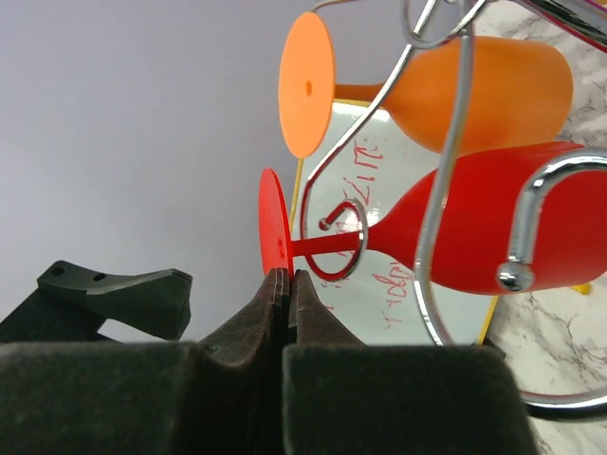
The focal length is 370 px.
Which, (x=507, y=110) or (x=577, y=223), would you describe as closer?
(x=577, y=223)

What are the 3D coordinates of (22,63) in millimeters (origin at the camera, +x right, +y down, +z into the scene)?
(-360, -212, 466)

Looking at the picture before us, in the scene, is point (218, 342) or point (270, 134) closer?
point (218, 342)

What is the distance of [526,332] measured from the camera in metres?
0.434

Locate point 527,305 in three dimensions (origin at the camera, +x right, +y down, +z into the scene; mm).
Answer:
(261, 89, 435)

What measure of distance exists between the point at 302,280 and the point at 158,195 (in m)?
0.501

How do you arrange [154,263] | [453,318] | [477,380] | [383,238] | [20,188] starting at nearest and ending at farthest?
1. [477,380]
2. [383,238]
3. [453,318]
4. [20,188]
5. [154,263]

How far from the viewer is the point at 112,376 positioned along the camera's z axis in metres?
0.031

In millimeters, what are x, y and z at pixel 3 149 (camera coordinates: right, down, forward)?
(-406, -108, 492)

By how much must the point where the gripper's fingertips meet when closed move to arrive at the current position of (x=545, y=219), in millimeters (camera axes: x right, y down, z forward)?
(117, -24, 22)

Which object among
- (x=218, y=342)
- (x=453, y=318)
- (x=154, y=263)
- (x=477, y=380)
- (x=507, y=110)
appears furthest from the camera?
(x=154, y=263)

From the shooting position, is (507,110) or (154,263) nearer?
(507,110)

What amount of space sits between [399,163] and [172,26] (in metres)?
0.355

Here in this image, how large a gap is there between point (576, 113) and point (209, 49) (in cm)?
46.2

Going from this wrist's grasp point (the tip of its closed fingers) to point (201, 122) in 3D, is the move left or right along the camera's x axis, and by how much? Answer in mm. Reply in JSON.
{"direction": "left", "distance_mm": 150}

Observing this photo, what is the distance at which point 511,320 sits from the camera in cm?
45.4

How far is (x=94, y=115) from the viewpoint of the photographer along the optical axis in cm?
50.8

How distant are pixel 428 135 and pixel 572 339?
1.011ft

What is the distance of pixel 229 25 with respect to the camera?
51.4cm

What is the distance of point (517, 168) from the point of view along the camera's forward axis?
6.86 inches

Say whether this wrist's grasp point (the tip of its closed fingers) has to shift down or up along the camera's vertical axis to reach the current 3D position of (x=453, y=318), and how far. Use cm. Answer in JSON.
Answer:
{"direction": "down", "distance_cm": 9.3}

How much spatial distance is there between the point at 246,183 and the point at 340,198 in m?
0.186

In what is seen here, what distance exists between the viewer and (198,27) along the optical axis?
19.88 inches

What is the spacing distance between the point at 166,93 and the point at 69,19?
137mm

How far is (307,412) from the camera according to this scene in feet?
0.096

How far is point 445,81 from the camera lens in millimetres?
214

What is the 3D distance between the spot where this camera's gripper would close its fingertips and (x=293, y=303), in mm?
45
